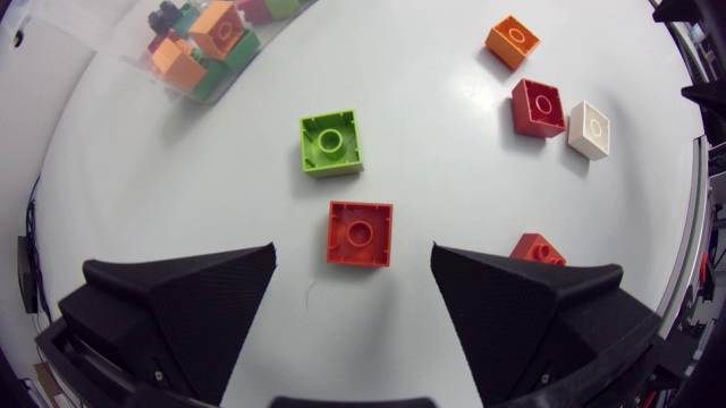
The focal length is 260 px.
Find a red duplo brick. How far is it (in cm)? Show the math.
Position in the image: (359, 220)
Edges: (357, 264), (361, 203)
Size in pixels = sqrt((361 - 357)**2 + (264 - 203)**2) = 61 px
True size ~ 3.3 cm
Depth = focal length * true size / size in pixels = 260 * 3.3 / 61 = 14.1 cm
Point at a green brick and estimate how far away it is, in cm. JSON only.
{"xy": [329, 130], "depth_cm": 13.6}
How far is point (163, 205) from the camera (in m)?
0.17
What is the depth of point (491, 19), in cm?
16.1
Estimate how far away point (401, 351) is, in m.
0.13
